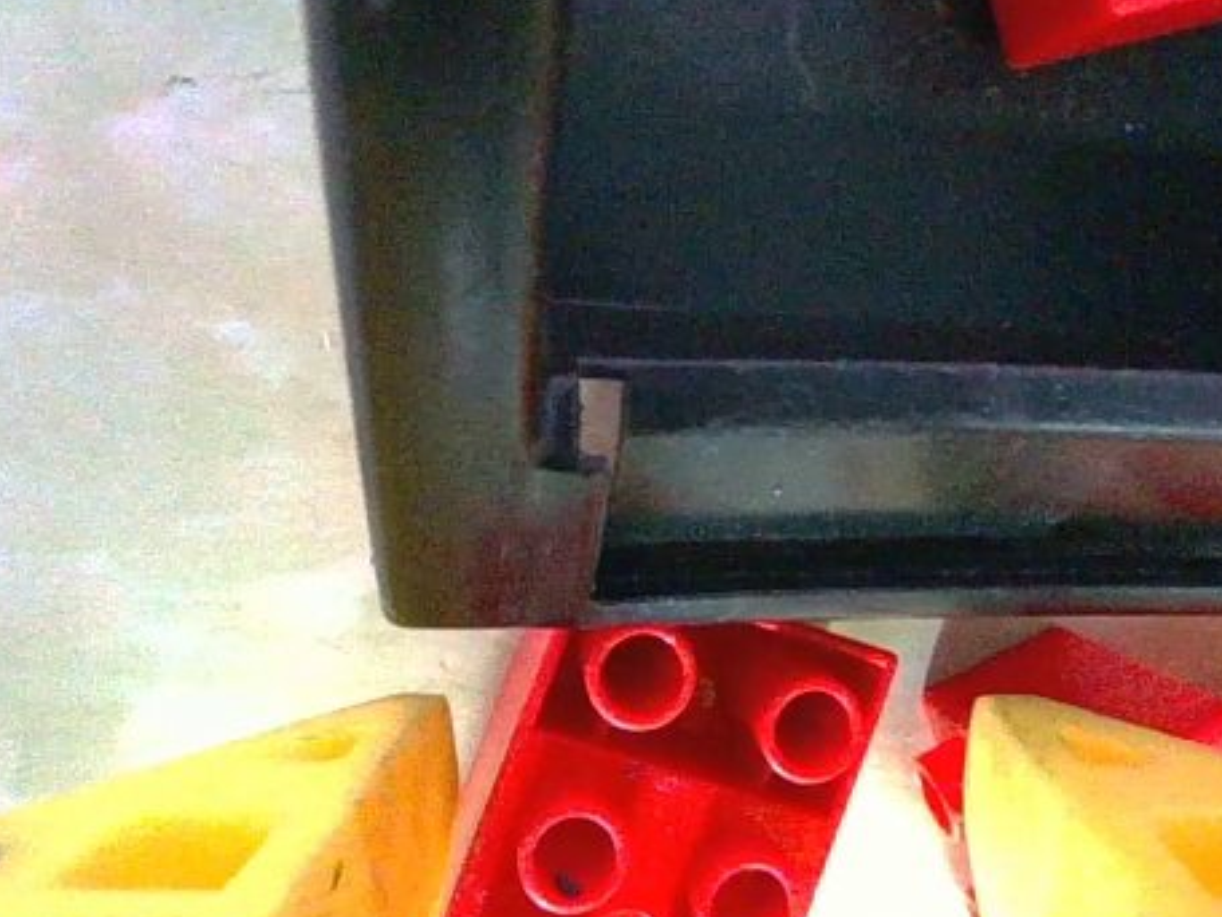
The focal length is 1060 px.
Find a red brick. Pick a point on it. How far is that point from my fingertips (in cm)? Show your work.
Where the fingertips would meet: pixel (708, 682), depth ≈ 9.5 cm
Red brick: pixel (657, 840), depth ≈ 9.1 cm
Forward = object depth - fingertip depth = 9.1 - 9.5 = -0.4 cm
Right of the fingertips ≈ -0.4 cm
Down from the fingertips ≈ 1.3 cm
Total distance = sqrt(forward^2 + right^2 + down^2) = sqrt((-0.4)^2 + (-0.4)^2 + 1.3^2) = 1.4 cm
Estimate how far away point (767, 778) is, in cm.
9.4
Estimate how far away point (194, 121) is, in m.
0.103
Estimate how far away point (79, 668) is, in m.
0.100
